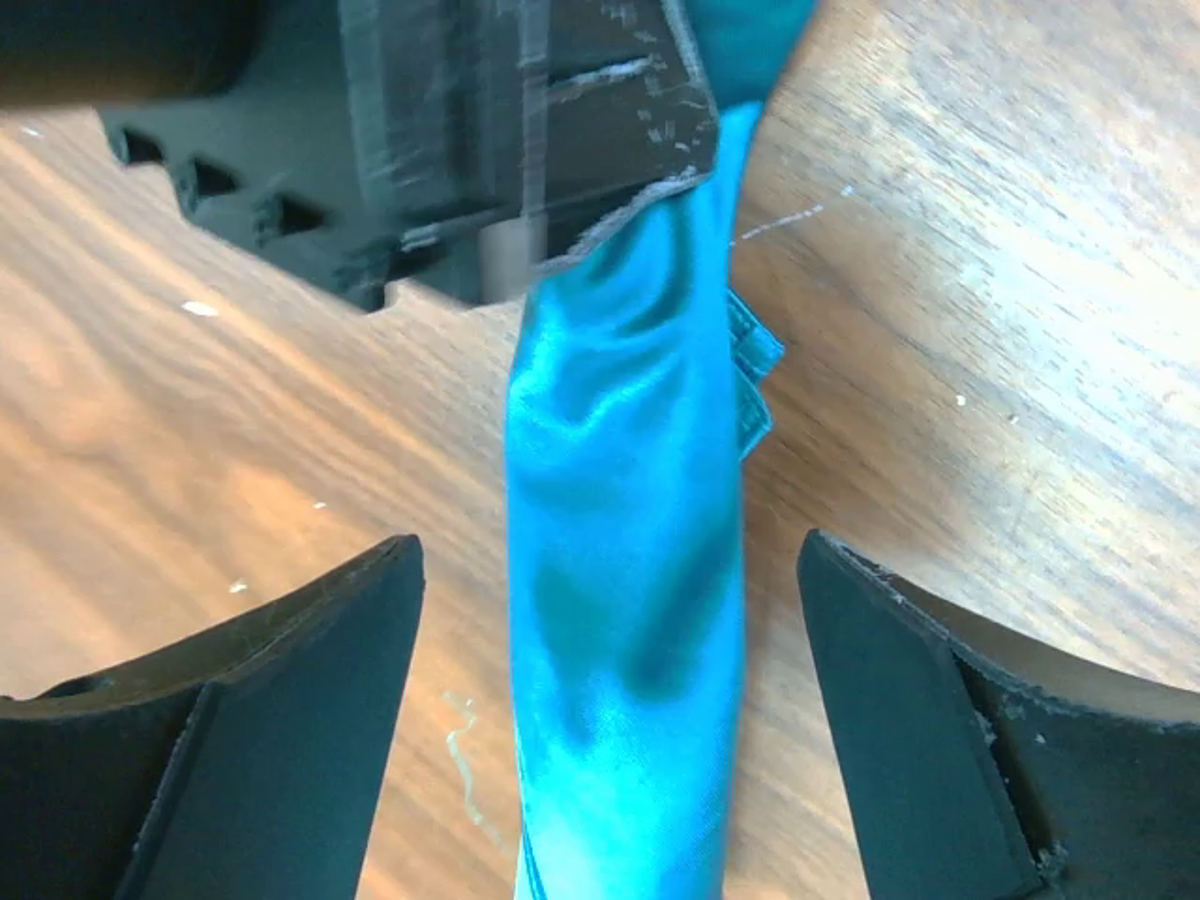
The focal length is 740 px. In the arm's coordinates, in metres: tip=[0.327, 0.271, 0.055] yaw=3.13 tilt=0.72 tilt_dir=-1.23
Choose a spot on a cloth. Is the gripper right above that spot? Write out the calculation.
Cloth: at (623, 450)
Spot straight below the gripper: (629, 527)
Offset right in the image: about -0.001 m
Offset up in the image: about 0.017 m
Image right, in the arm's axes = (cos(yaw), sin(yaw)) = (cos(3.13), sin(3.13)) = (-1.000, 0.012)
Image up, in the arm's axes = (-sin(yaw), cos(yaw)) = (-0.012, -1.000)
Move = offset right * image right + offset up * image up = -0.001 * (-1.000, 0.012) + 0.017 * (-0.012, -1.000) = (0.001, -0.017) m
Goal = tip + move = (0.327, 0.271) + (0.001, -0.017) = (0.328, 0.254) m
Distance to move = sqrt(0.001^2 + (-0.017)^2) = 0.017 m
Lined up (within 0.02 m)? 0.017 < 0.02, so yes
